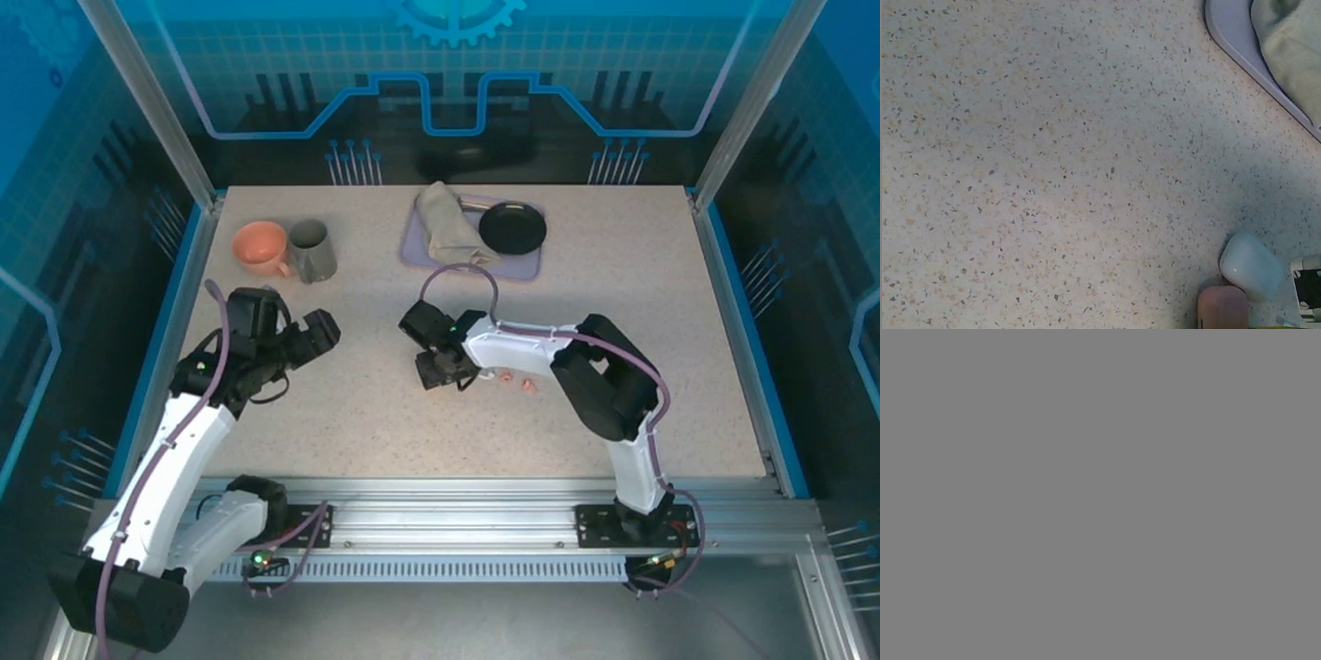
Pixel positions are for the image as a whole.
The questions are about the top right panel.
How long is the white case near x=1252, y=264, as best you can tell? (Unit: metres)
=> About 0.060 metres.
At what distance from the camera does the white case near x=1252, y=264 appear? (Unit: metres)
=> About 0.333 metres.
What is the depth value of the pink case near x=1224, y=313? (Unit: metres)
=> About 0.317 metres.
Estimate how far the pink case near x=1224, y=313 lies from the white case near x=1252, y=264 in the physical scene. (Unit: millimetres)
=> About 50 millimetres.
